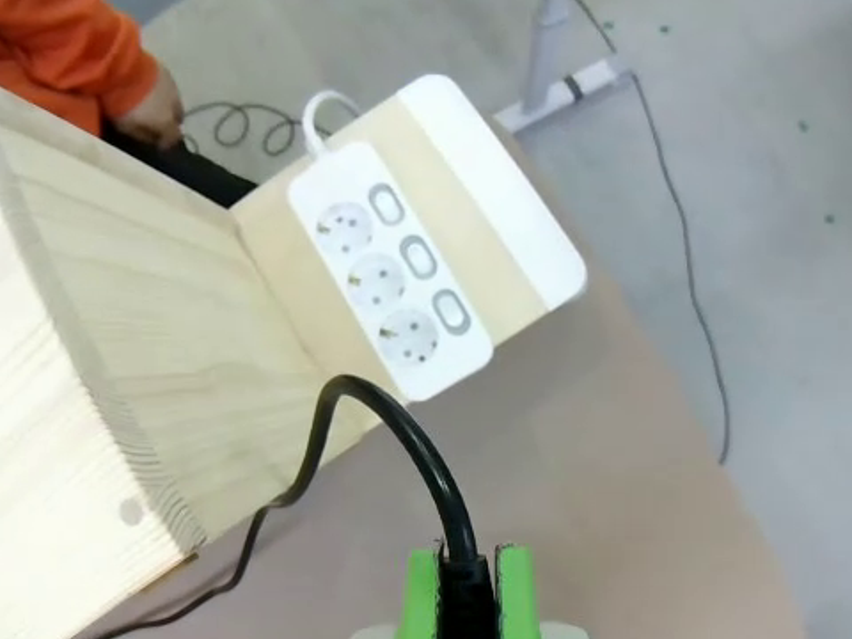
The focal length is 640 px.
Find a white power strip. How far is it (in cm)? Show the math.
Position in the image: (416, 316)
Edges: (343, 296), (433, 242)
Apparent size = sqrt((433 - 343)**2 + (296 - 242)**2) = 105 px
Actual size ~ 6.8 cm
Distance = focal length * actual size / apparent size = 640 * 6.8 / 105 = 41.4 cm
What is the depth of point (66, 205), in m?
0.207
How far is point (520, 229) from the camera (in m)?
0.438
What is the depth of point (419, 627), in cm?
11.6
